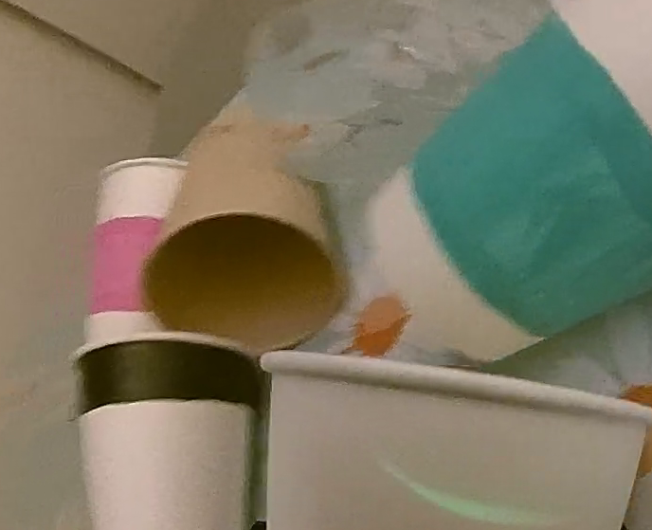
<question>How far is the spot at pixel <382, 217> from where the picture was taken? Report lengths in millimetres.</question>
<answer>129 mm.</answer>
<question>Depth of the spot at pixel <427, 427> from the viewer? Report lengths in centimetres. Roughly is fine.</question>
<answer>7 cm.</answer>
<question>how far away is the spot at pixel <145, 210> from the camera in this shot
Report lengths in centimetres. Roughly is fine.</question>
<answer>25 cm.</answer>
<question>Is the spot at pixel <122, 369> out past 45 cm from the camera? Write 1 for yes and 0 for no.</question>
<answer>0</answer>
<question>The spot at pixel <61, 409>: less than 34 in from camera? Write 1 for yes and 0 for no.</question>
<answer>1</answer>
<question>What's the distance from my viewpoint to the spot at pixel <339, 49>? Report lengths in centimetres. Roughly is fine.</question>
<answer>17 cm.</answer>
